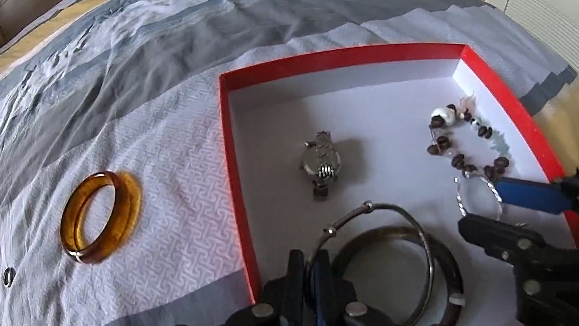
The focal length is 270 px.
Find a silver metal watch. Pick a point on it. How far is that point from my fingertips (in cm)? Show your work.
Where the fingertips would meet: at (307, 257), depth ≈ 13.1 cm
Silver metal watch: at (320, 162), depth ≈ 15.5 cm
Forward = object depth − fingertip depth = 15.5 − 13.1 = 2.4 cm
Right of the fingertips ≈ 0.7 cm
Down from the fingertips ≈ -4.9 cm
Total distance = √(forward² + right² + down²) = √(2.4² + 0.7² + (-4.9)²) = 5.5 cm
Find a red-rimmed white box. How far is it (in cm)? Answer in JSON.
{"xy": [376, 97], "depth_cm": 19.3}
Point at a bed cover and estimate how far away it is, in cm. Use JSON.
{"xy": [109, 81], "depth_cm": 24.5}
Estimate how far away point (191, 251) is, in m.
0.140
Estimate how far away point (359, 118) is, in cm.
18.4
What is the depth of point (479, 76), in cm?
17.7
